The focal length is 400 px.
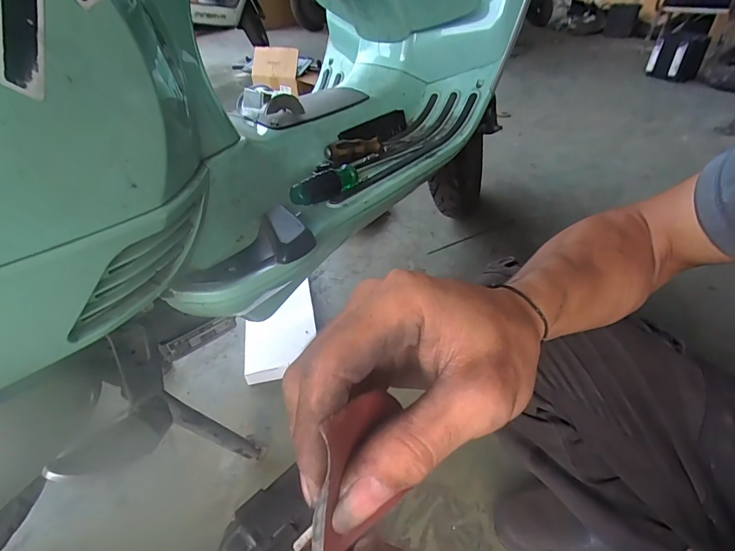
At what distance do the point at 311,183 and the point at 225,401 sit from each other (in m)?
0.459

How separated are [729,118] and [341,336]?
217.3 cm

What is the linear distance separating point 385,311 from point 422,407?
0.038 meters

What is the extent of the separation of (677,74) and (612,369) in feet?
8.203

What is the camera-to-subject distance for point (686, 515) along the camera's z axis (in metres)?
0.371

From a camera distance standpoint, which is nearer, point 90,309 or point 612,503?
point 90,309

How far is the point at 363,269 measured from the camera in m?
1.024

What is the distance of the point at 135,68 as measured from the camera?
25.2 cm

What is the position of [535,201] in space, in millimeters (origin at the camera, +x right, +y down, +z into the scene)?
(521, -231, 1245)

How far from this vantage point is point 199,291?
36.0 centimetres

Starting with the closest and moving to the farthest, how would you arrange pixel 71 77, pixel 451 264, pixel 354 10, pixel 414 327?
1. pixel 414 327
2. pixel 71 77
3. pixel 354 10
4. pixel 451 264

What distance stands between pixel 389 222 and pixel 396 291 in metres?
1.049

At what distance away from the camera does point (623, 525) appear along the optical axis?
1.444 ft

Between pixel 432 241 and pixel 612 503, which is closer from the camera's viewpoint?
pixel 612 503

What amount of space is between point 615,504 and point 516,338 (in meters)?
0.416

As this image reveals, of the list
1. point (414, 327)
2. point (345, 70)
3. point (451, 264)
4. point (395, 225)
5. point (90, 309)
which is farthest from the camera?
point (395, 225)

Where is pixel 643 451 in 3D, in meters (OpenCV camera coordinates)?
(0.240, 0.153, 0.348)

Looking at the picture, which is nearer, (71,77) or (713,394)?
(71,77)

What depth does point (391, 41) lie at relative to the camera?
72.8 cm

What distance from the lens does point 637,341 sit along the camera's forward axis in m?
0.360

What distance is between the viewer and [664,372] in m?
0.358

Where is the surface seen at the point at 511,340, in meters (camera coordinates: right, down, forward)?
(0.060, 0.027, 0.166)

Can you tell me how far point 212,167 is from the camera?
0.394m
